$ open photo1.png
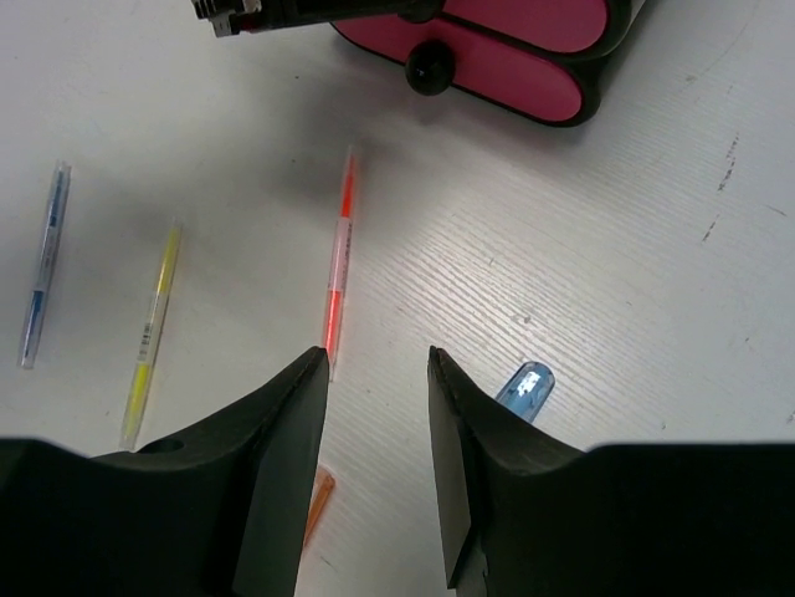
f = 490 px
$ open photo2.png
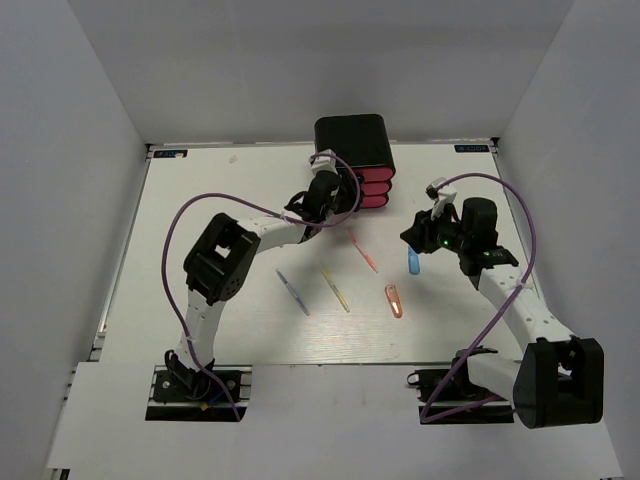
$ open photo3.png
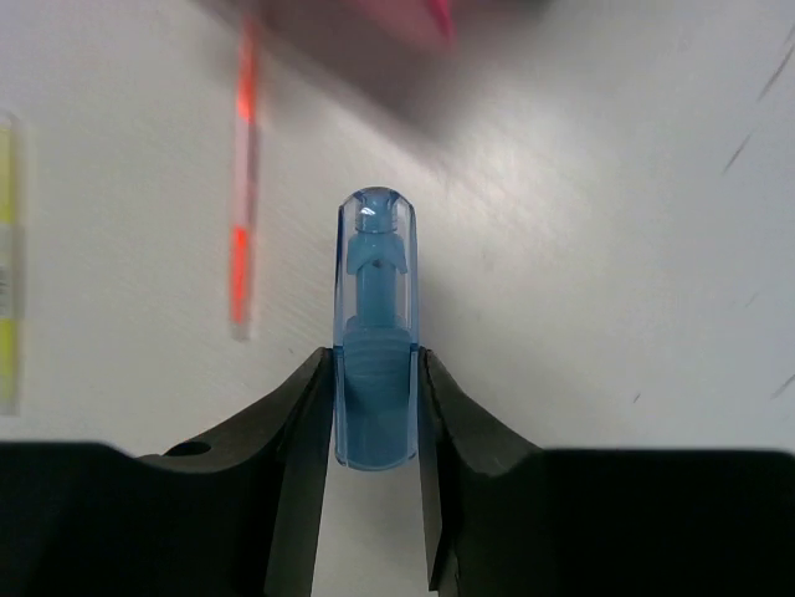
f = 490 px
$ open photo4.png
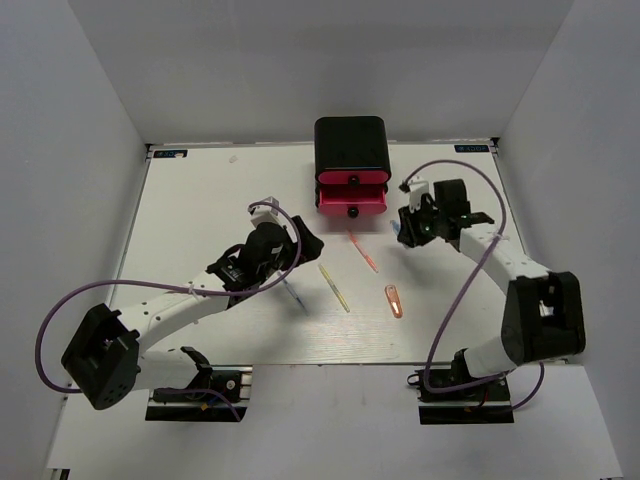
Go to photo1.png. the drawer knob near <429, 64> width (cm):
3.0
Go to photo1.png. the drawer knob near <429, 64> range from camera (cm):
28.5
